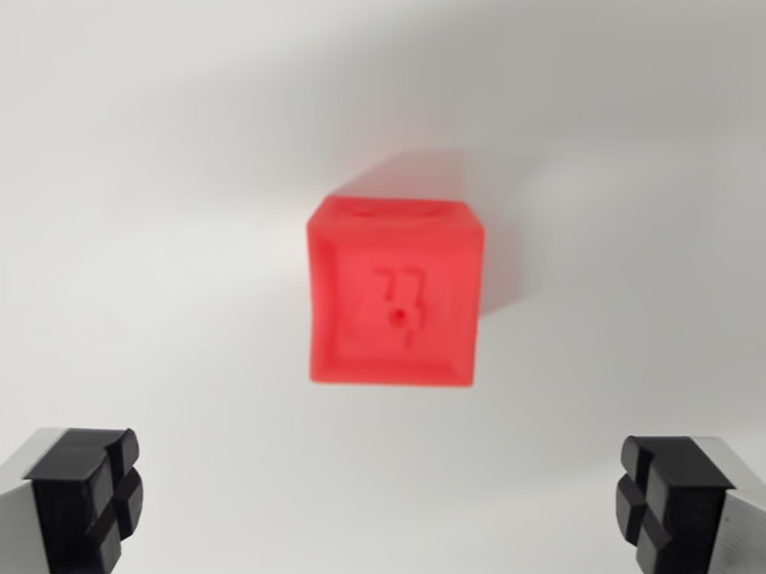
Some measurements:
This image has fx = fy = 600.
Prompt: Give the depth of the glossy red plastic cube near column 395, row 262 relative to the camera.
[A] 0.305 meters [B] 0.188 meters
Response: B

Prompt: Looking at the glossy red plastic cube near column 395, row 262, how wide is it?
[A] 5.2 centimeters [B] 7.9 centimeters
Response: A

